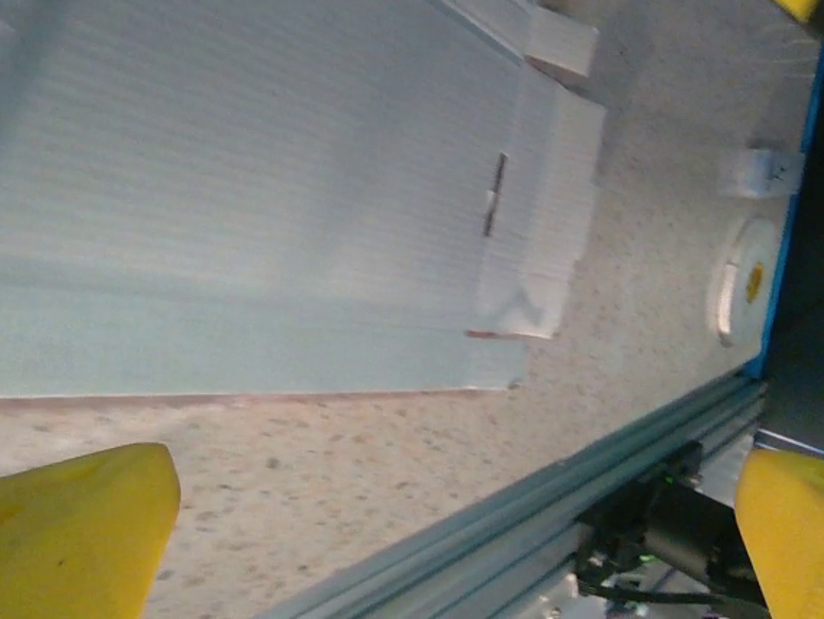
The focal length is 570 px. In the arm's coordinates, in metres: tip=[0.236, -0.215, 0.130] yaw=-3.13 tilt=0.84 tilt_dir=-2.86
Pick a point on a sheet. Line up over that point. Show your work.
Sheet: pixel (245, 170)
Where the gripper would land: (173, 310)
Gap right in the image ≈ 0.026 m
Gap up in the image ≈ 0.041 m
Image right, in the arm's axes = (cos(yaw), sin(yaw)) = (cos(-3.13), sin(-3.13)) = (-1.000, -0.012)
Image up, in the arm's axes = (-sin(yaw), cos(yaw)) = (0.012, -1.000)
Move = gap right × image right + gap up × image up = 0.026 × (-1.000, -0.012) + 0.041 × (0.012, -1.000) = (-0.026, -0.041) m
New position = tip + move = (0.236, -0.215) + (-0.026, -0.041) = (0.210, -0.256) m
Distance to move = √((-0.026)² + (-0.041)²) = 0.049 m
Already lined up (within 0.02 m)? 0.049 ≥ 0.02, so no
